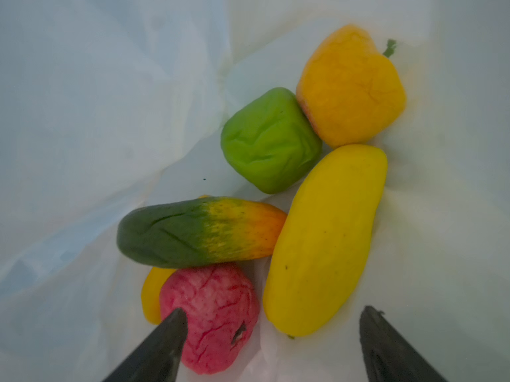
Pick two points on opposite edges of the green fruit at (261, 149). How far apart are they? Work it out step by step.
Actual size ≈ 6.1 cm
Opposite edges: (234, 169), (307, 119)
Size in pixels = √((307 − 234)² + (169 − 119)²) = 88 px
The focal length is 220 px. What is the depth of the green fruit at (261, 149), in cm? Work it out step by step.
Depth = focal length × actual size / size in pixels = 220 × 6.1 / 88 = 15.2 cm
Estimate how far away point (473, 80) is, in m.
0.150
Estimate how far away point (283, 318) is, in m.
0.131
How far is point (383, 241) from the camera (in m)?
0.150
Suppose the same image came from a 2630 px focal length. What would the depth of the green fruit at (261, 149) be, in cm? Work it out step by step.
Depth = focal length × actual size / size in pixels = 2630 × 6.1 / 88 = 182.3 cm
